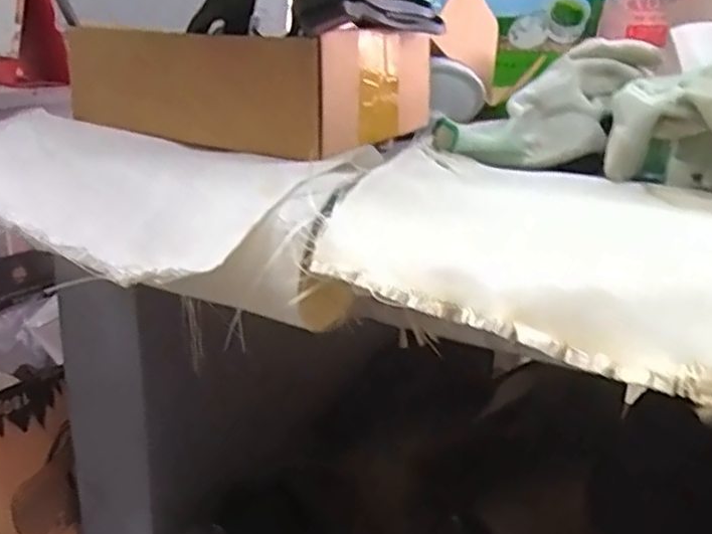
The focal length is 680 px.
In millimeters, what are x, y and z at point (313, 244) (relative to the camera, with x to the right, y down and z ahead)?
(-22, -12, 354)

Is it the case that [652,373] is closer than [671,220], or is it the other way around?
[652,373]

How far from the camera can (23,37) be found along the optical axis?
894 mm

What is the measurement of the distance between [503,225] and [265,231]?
0.407 ft

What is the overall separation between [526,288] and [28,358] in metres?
0.80

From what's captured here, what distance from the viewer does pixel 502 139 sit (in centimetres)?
44.3

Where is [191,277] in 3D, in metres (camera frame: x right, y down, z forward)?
(-0.083, 0.005, 0.343)

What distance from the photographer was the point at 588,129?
17.83 inches

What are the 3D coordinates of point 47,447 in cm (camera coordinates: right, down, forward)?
(-28.8, 16.8, 63.6)

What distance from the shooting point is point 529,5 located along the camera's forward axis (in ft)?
2.40

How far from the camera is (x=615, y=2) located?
197.1 centimetres

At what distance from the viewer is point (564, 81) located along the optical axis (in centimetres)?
45.6

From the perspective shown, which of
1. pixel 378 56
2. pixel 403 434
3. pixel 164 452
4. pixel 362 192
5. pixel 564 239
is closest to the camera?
pixel 564 239

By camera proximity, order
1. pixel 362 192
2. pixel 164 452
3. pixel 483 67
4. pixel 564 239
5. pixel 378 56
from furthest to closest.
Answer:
pixel 483 67
pixel 164 452
pixel 378 56
pixel 362 192
pixel 564 239

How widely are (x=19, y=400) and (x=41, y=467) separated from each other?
0.217 feet

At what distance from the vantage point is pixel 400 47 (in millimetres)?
500

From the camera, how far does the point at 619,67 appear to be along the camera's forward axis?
462 millimetres

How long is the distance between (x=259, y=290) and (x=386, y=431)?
469mm

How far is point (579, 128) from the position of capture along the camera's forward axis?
453 millimetres

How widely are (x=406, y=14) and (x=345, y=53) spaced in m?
0.07

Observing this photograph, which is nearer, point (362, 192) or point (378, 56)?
point (362, 192)

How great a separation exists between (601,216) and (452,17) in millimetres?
321

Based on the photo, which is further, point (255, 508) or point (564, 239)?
point (255, 508)
